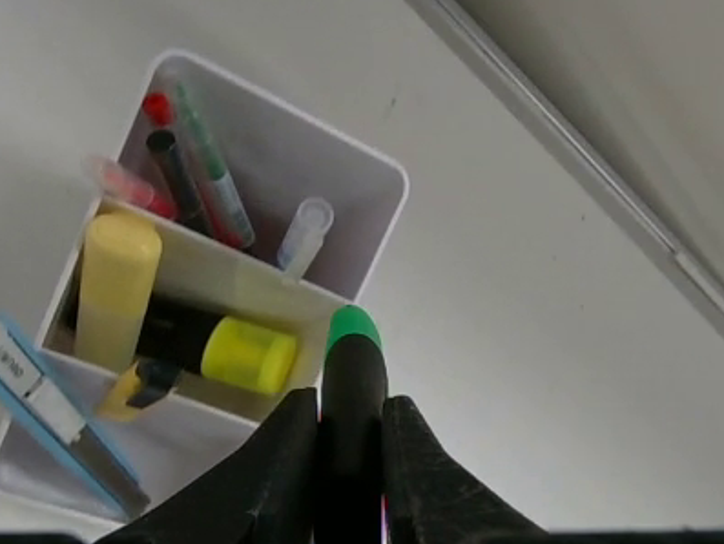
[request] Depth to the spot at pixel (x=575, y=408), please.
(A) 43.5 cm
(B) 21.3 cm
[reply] (A)
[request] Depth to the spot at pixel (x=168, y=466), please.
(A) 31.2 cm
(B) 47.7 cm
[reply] (A)
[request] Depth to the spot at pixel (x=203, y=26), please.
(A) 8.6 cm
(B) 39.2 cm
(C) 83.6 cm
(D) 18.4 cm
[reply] (B)
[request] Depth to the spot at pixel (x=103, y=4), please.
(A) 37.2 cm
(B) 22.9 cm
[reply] (A)
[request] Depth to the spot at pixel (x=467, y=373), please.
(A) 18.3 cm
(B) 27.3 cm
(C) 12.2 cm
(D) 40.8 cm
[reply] (D)
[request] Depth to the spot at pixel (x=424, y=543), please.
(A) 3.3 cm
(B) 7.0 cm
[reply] (B)
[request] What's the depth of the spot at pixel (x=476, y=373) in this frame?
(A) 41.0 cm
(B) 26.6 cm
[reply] (A)
